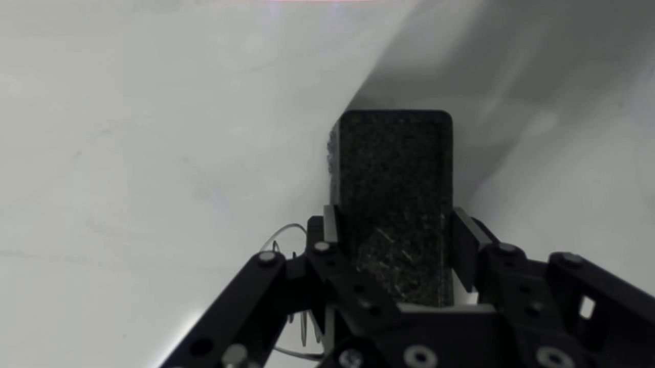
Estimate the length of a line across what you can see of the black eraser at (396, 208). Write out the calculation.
Physical span ≈ 5.0 cm
Endpoints: (337, 208), (451, 208)
Span in pixels = 451 − 337 = 114 px
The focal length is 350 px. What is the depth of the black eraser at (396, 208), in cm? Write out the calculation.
Depth = focal length × physical span / span in pixels = 350 × 5.0 / 114 = 15.4 cm
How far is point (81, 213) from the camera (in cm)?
16.4
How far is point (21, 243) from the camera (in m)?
0.161
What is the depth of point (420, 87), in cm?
19.1
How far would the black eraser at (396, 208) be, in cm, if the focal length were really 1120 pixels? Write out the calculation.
Depth = focal length × physical span / span in pixels = 1120 × 5.0 / 114 = 49.1 cm
